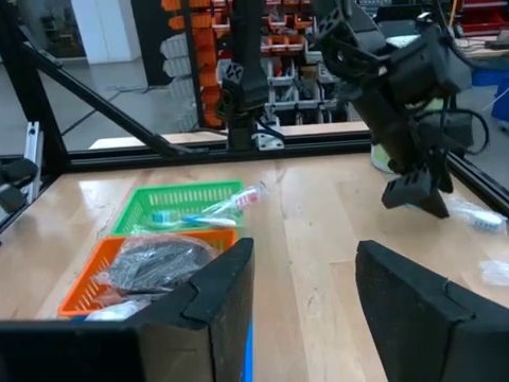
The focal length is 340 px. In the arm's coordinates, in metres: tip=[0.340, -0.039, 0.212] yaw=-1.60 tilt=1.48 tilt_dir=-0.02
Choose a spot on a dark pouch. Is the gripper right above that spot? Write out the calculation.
Dark pouch: at (158, 263)
Going straight down, the gripper lands: below the image
Gap right in the image ~ -0.126 m
Gap up in the image ~ 0.177 m
Image right, in the arm's axes = (cos(yaw), sin(yaw)) = (cos(-1.60), sin(-1.60)) = (-0.029, -1.000)
Image up, in the arm's axes = (-sin(yaw), cos(yaw)) = (1.000, -0.029)
Move = gap right * image right + gap up * image up = -0.126 * (-0.029, -1.000) + 0.177 * (1.000, -0.029) = (0.181, 0.121) m
New position = tip + move = (0.340, -0.039) + (0.181, 0.121) = (0.521, 0.082) m
Length of the move = sqrt(0.181**2 + 0.121**2) = 0.218 m
Lined up (within 0.02 m)? 0.218 >= 0.02, so no
